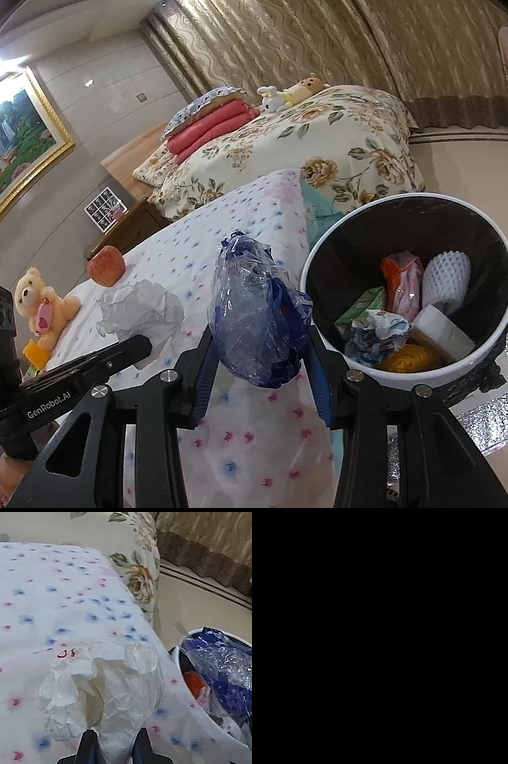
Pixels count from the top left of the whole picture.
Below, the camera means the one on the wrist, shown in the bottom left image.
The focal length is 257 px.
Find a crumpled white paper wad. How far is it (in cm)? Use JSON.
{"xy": [101, 689], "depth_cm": 10.4}
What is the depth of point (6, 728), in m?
0.152
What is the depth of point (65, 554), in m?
0.350
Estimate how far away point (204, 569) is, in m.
1.869
